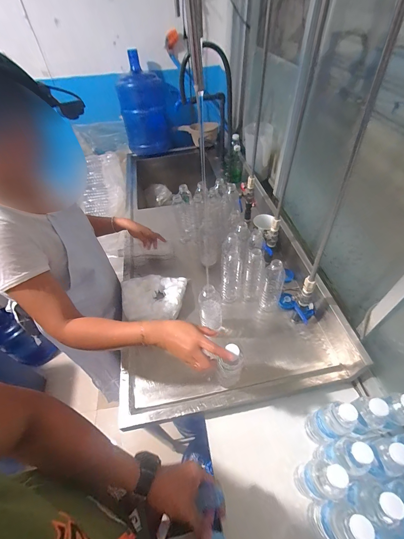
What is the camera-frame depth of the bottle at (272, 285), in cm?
74.3
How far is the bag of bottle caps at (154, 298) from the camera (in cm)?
80.3
